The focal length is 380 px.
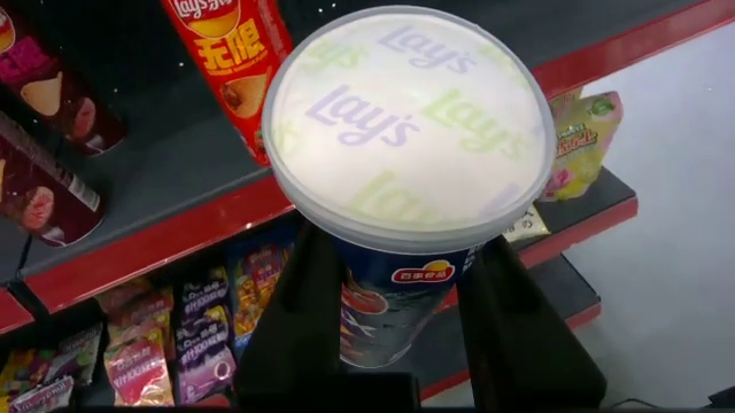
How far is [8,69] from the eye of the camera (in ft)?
1.222

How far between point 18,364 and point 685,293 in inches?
67.42

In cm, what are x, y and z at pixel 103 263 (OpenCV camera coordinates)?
(-25.6, 4.7, 35.8)

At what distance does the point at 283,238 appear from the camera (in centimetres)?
80.7

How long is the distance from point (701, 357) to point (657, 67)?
53.11 inches

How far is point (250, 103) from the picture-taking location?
1.028ft

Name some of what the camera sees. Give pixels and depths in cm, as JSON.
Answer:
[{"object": "held blue can", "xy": [402, 171], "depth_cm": 7.1}]

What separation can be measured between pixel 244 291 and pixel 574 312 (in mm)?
860

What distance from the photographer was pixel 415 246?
0.226 feet

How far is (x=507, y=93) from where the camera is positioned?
0.263 ft

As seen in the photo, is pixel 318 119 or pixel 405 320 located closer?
pixel 318 119

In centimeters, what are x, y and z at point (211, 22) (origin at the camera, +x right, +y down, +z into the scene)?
(-11.1, -13.6, 26.2)

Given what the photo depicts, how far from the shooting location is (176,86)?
540 mm

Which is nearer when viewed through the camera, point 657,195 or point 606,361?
point 606,361

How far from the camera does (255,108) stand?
317 millimetres

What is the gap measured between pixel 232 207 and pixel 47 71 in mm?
248

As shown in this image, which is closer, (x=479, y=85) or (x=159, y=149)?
(x=479, y=85)

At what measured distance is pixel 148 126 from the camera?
483 mm
